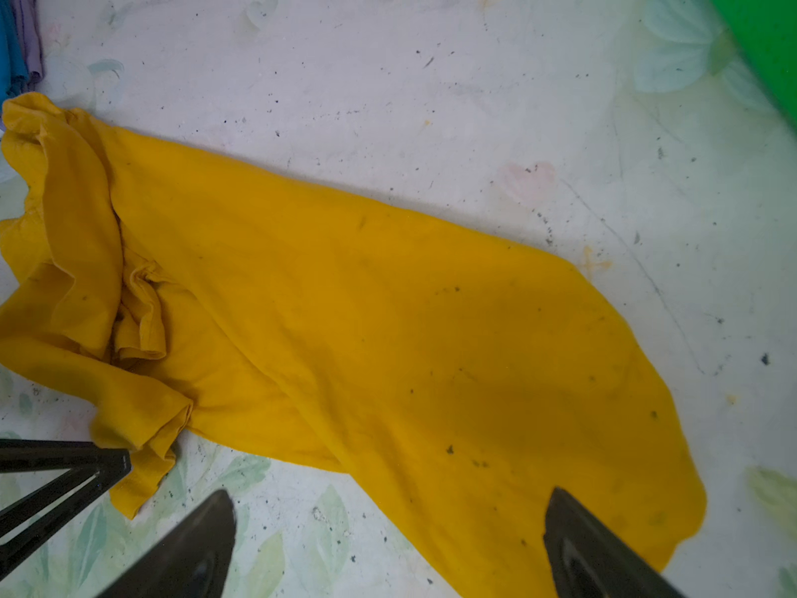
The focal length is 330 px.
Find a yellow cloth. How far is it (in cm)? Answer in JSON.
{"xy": [276, 314], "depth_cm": 24.6}
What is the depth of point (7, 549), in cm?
16.1
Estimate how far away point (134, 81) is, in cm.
33.8
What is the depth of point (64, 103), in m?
0.359
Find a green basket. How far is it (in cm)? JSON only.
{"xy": [788, 53], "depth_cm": 18.0}
